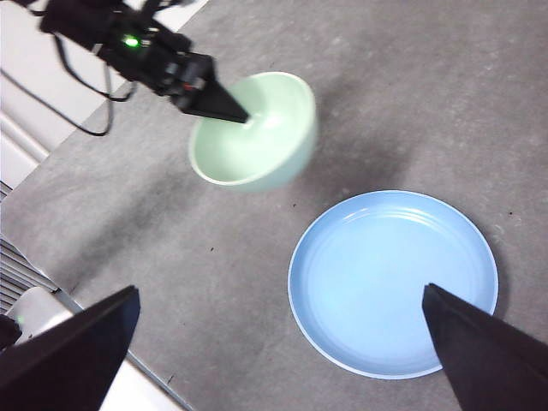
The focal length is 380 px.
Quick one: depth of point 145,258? 0.530 m
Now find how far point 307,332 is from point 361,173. 0.216 m
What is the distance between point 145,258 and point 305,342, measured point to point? 0.257 m
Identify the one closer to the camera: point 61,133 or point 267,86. point 267,86
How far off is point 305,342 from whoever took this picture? 0.396 m
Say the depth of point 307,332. 0.378 m
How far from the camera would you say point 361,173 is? 0.493 m
